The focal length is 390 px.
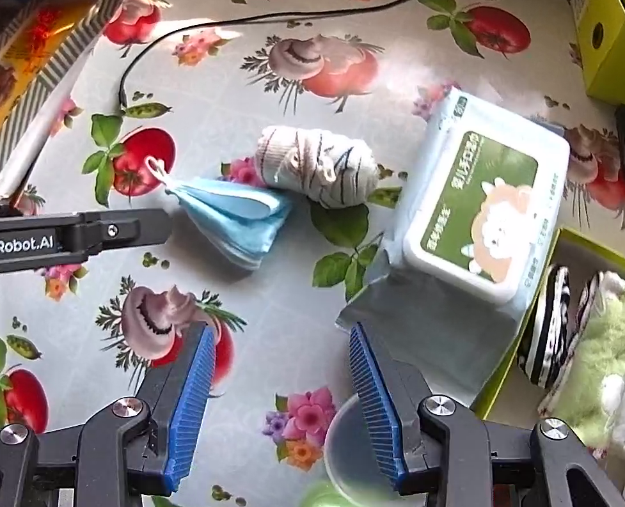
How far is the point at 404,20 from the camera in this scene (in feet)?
1.041

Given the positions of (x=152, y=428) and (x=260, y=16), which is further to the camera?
(x=260, y=16)

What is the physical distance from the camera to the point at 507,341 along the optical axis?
187mm

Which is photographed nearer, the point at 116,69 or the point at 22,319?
the point at 22,319

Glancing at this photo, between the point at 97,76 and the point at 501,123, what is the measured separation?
1.257ft

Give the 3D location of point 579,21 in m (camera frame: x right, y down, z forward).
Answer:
(0.276, -0.224, 0.277)

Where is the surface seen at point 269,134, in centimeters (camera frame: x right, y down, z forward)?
(-2.8, -8.1, 25.8)

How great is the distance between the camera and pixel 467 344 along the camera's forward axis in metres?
0.197

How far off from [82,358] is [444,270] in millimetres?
278

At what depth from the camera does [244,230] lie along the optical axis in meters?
0.258

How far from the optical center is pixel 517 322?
0.182 meters

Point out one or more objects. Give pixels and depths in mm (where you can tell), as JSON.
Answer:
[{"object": "clear round lid", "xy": [347, 460]}, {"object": "yellow-green tray", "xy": [562, 242], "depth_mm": 219}]

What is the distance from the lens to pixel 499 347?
19.0 cm

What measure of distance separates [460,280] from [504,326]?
0.036 metres

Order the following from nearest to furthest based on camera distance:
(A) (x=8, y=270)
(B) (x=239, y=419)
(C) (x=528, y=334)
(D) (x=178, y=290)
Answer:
(A) (x=8, y=270) → (C) (x=528, y=334) → (B) (x=239, y=419) → (D) (x=178, y=290)

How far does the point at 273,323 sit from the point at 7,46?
630 millimetres

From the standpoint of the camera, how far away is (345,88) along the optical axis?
303 mm

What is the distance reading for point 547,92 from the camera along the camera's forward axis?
0.907 feet
